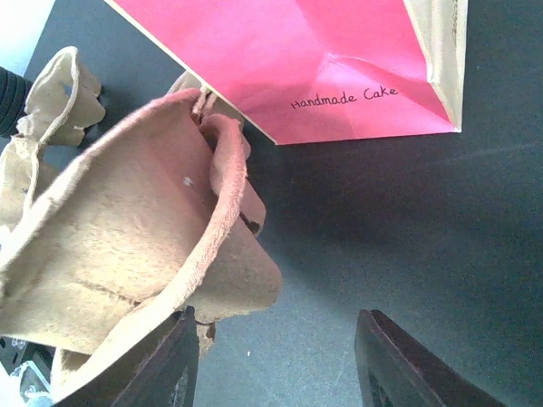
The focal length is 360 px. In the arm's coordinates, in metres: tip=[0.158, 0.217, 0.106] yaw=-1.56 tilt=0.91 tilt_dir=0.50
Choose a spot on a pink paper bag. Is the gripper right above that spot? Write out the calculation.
Pink paper bag: at (321, 63)
Going straight down, the gripper lands at: (379, 325)
Offset right in the image ≈ 0.002 m
Offset up in the image ≈ 0.114 m
Image right, in the arm's axes = (cos(yaw), sin(yaw)) = (cos(-1.56), sin(-1.56)) = (0.011, -1.000)
Image up, in the arm's axes = (-sin(yaw), cos(yaw)) = (1.000, 0.011)
Move = offset right · image right + offset up · image up = 0.002 · (0.011, -1.000) + 0.114 · (1.000, 0.011) = (0.114, -0.001) m
Target = tip + move = (0.158, 0.217) + (0.114, -0.001) = (0.272, 0.216) m
Length of the move = √(0.114² + (-0.001)²) = 0.114 m
Lined up (within 0.02 m)? 0.114 ≥ 0.02, so no
